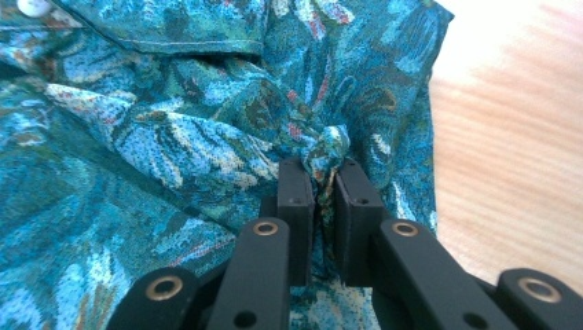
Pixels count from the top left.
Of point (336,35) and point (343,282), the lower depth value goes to point (343,282).
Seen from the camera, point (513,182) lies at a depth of five inches.
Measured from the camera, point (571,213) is five inches away.
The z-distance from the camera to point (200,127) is four inches.
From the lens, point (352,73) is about five inches away.
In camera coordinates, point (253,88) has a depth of four inches.
